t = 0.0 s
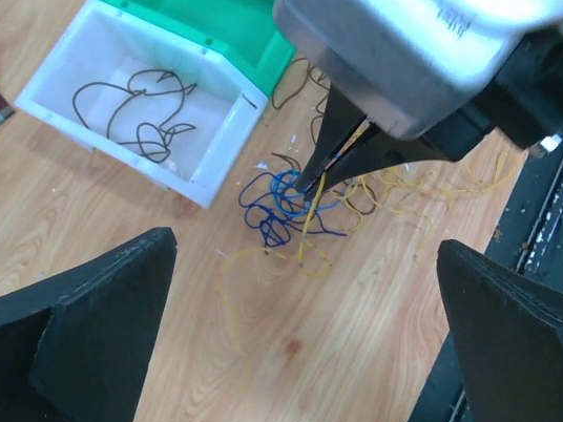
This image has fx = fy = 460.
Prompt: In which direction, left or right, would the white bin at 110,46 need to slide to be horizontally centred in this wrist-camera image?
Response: Right.

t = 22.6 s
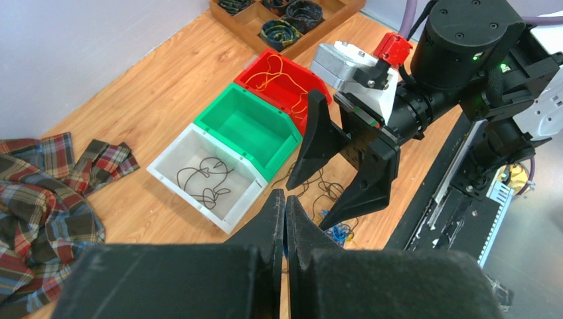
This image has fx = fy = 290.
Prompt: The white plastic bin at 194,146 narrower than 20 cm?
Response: Yes.

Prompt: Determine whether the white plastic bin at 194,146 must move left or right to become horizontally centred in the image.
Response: Right.

